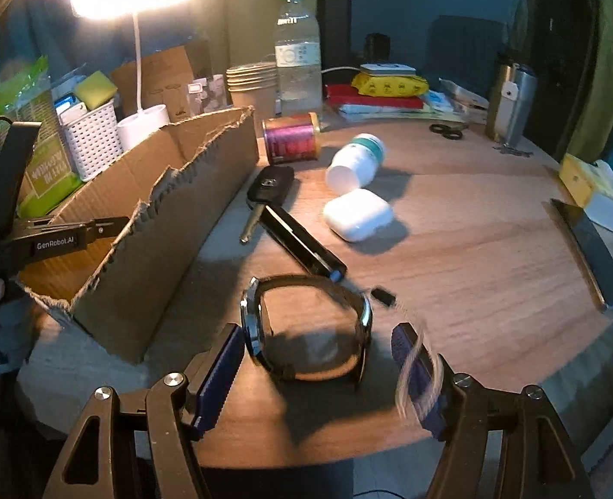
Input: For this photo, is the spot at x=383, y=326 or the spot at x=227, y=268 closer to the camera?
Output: The spot at x=383, y=326 is closer.
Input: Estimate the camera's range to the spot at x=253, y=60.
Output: Looks like 42.4 centimeters.
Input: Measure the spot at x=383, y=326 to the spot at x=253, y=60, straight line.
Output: I'd say 52.5 centimeters.
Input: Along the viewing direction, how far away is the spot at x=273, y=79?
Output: Somewhere near 32.0 centimeters.
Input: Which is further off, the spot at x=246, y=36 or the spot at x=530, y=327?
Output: I think the spot at x=246, y=36.
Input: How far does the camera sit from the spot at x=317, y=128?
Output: Roughly 27.0 centimeters.
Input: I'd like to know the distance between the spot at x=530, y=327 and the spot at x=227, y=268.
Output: Around 23.3 centimeters.
